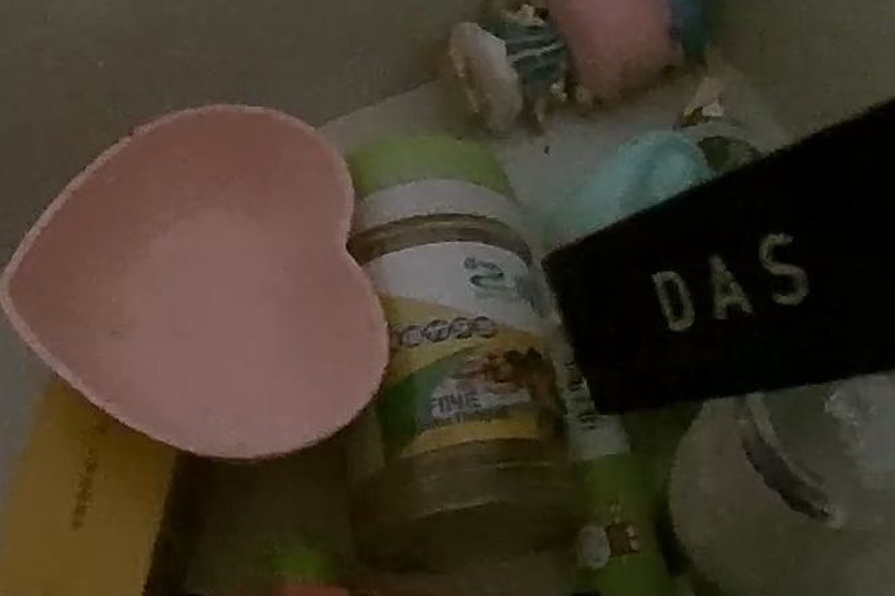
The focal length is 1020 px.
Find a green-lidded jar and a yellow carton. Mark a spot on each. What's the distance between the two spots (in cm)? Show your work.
Green-lidded jar: pixel (456, 341), depth ≈ 18.1 cm
Yellow carton: pixel (84, 516), depth ≈ 17.8 cm
Difference in the image plane ≈ 7.5 cm
Depth difference = 18.1 − 17.8 = 0.3 cm
Straight-line distance = √(difference in the image plane² + depth difference²) = √(7.5² + 0.3²) = 7.5 cm
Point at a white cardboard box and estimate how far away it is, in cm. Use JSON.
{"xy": [131, 16], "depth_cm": 19.8}
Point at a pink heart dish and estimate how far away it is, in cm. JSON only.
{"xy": [199, 300], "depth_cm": 17.5}
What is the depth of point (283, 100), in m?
0.24
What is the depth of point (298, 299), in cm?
18.0
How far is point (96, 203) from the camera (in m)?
0.18
